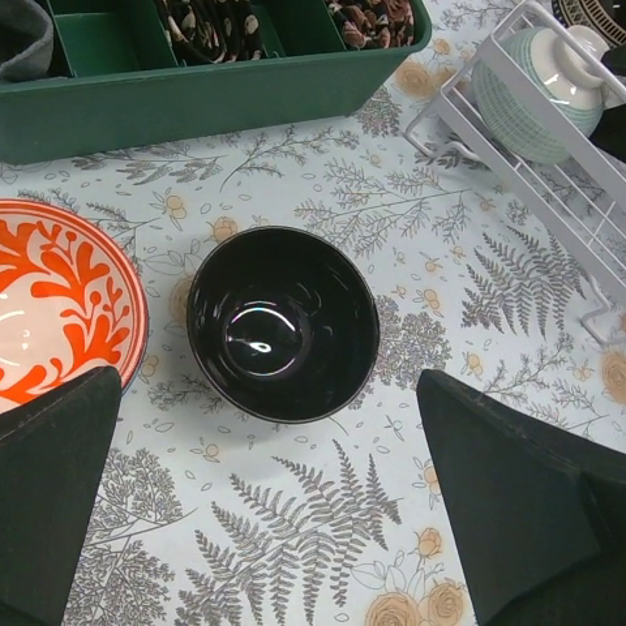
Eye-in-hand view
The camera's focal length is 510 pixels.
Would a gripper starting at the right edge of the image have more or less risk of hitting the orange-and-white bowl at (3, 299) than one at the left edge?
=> less
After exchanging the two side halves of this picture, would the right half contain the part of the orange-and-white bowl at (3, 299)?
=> yes
